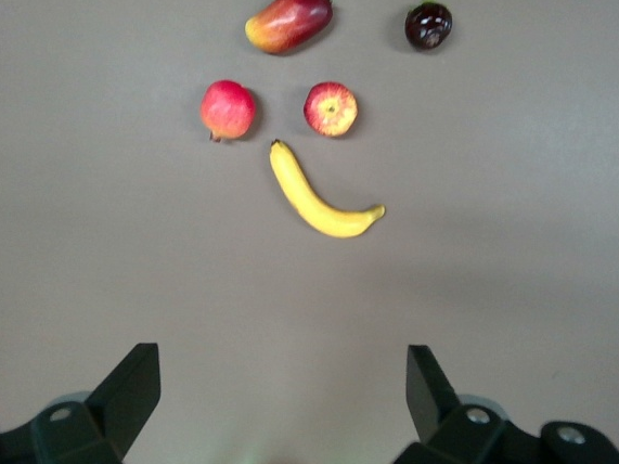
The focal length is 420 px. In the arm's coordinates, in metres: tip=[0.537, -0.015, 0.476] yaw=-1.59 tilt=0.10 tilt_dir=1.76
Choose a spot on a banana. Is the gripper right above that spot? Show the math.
Banana: pixel (335, 222)
Spot straight below the gripper: (331, 217)
Offset right in the image ~ 0.005 m
Offset up in the image ~ -0.007 m
Image right, in the arm's axes = (cos(yaw), sin(yaw)) = (cos(-1.59), sin(-1.59)) = (-0.019, -1.000)
Image up, in the arm's axes = (-sin(yaw), cos(yaw)) = (1.000, -0.019)
Move = offset right * image right + offset up * image up = 0.005 * (-0.019, -1.000) + (-0.007) * (1.000, -0.019) = (-0.007, -0.005) m
Goal = tip + move = (0.537, -0.015) + (-0.007, -0.005) = (0.530, -0.020) m
Distance to move = sqrt((-0.007)**2 + (-0.005)**2) = 0.009 m
Lined up (within 0.02 m)? 0.009 < 0.02, so yes
